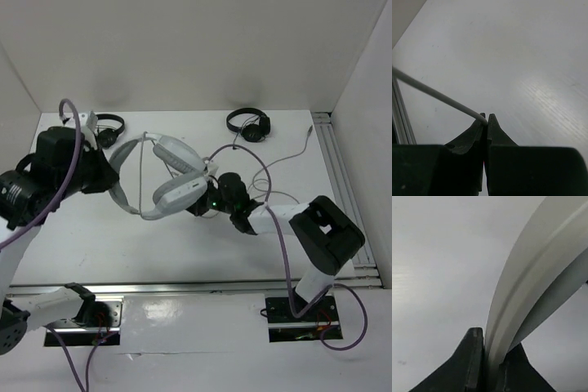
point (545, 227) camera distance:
0.105 metres
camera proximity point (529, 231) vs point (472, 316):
point (529, 231)
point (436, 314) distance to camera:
0.483 metres
